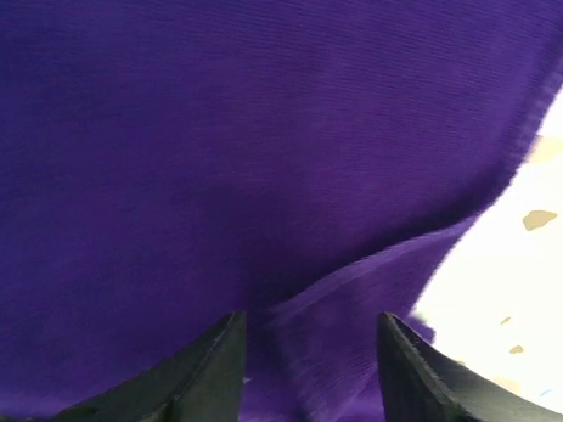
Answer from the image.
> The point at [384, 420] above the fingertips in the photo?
no
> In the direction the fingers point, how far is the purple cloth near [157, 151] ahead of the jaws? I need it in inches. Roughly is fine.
1in
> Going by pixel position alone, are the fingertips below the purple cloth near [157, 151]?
yes
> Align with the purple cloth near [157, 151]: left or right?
left
